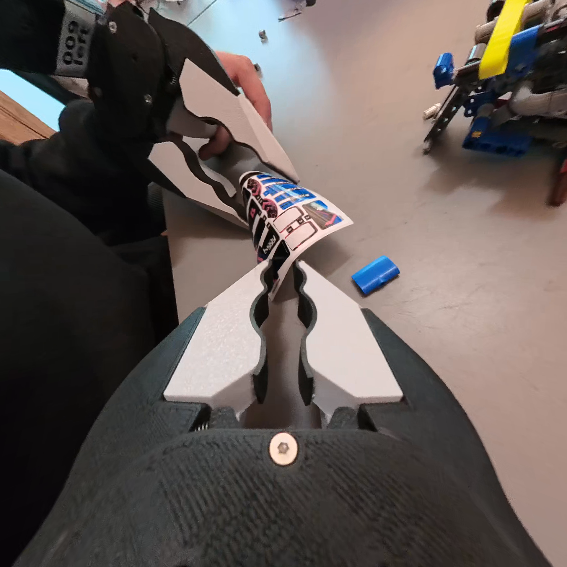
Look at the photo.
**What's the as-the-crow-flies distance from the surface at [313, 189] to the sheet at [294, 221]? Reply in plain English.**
Best guess: 69 millimeters.

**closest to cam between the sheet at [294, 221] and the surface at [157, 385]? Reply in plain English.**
The surface at [157, 385] is nearer the lens.

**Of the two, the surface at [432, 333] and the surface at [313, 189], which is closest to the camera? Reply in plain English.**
Pretty sure it's the surface at [432, 333].

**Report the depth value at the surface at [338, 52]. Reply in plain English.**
I'd estimate 249 millimeters.

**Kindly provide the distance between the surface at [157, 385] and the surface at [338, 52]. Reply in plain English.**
Roughly 339 millimeters in a straight line.

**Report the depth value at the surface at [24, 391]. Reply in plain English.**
Depth: 116 millimeters.

